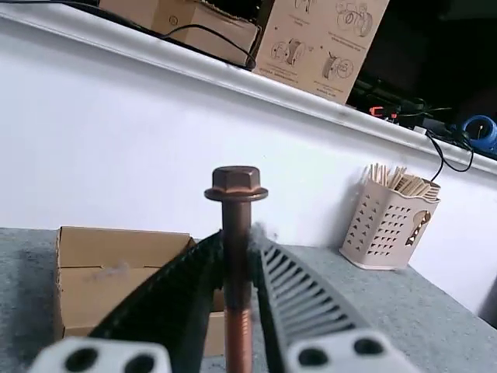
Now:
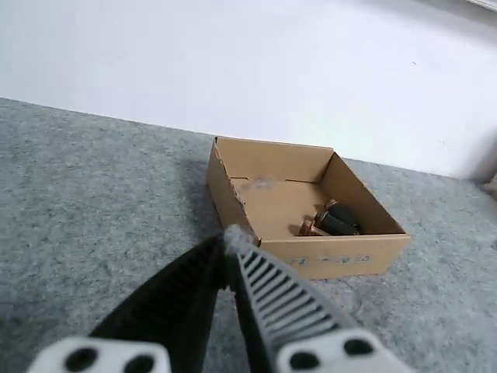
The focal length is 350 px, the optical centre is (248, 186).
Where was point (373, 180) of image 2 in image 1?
hidden
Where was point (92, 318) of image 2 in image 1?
out of view
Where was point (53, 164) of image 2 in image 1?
out of view
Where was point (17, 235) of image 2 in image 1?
out of view
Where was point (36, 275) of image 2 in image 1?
out of view
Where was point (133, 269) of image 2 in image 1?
out of view
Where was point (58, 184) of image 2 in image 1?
out of view
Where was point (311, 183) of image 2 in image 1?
hidden
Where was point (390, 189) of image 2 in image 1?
hidden
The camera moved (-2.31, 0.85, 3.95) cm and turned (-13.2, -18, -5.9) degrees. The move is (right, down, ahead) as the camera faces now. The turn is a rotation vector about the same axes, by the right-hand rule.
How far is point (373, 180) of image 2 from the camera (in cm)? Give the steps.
Same point in image 1: hidden, so can't triangulate
Depth ≈ 48.8 cm
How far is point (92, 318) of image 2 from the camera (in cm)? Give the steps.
Same point in image 1: out of view, so can't triangulate
Depth ≈ 22.4 cm
